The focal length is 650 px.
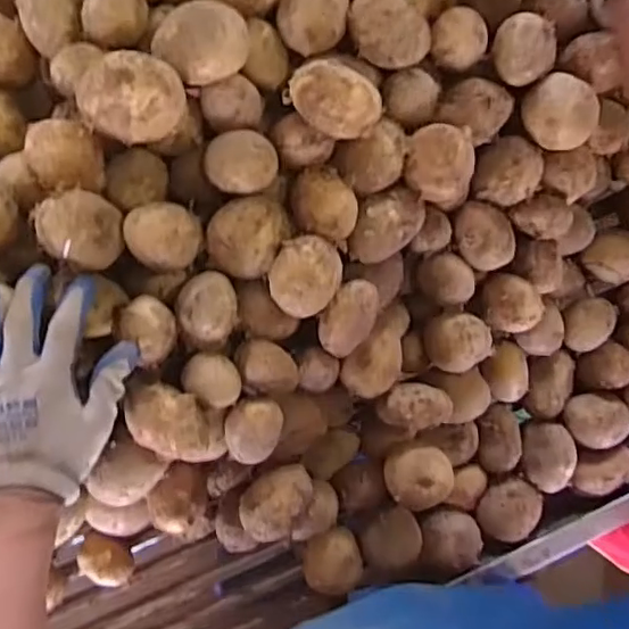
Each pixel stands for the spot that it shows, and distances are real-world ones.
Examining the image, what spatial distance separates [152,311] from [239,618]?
34.4cm

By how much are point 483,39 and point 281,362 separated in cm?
32.3

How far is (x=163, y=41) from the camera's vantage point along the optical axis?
0.49 m

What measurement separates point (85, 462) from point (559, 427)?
1.461ft

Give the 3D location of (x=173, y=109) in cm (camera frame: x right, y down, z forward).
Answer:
(-10.5, -15.3, 48.8)

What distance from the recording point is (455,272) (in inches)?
23.32

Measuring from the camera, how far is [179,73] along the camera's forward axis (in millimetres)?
488

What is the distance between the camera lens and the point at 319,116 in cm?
50.1

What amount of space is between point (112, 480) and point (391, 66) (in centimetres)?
41.0

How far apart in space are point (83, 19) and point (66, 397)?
286 millimetres

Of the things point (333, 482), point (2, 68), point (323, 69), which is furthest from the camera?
point (333, 482)

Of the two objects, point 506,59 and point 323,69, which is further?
point 506,59

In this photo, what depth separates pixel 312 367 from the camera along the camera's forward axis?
56.8 centimetres

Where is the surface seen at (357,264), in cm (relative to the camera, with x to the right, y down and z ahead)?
(3.7, -4.3, 56.3)

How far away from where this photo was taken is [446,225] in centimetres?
59.7

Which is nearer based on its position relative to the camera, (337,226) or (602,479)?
(337,226)

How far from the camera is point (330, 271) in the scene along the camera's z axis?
525 millimetres

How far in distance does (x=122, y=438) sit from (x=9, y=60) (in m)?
0.32

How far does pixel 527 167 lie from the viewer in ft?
1.89

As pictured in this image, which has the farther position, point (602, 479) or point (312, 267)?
point (602, 479)

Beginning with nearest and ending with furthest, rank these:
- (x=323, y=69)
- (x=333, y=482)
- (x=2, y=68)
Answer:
(x=323, y=69)
(x=2, y=68)
(x=333, y=482)

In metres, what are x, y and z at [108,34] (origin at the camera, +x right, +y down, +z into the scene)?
(-0.157, -0.213, 0.497)

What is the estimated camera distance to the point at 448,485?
58.5cm
